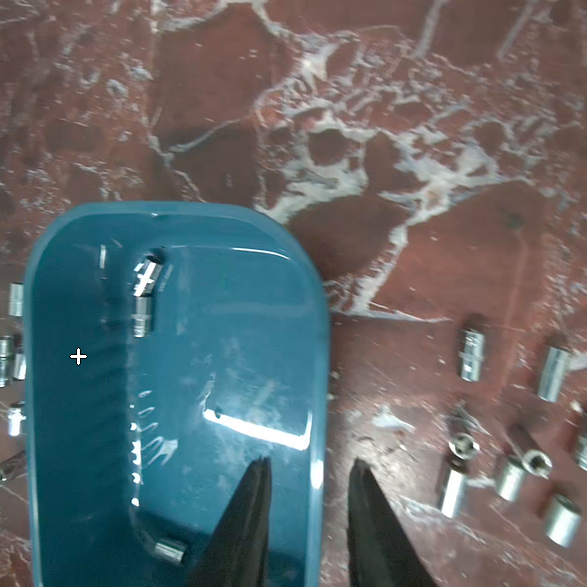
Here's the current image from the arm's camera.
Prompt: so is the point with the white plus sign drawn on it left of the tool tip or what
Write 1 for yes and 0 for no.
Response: 1

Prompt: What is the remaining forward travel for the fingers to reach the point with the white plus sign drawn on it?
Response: Close to 9.9 centimetres.

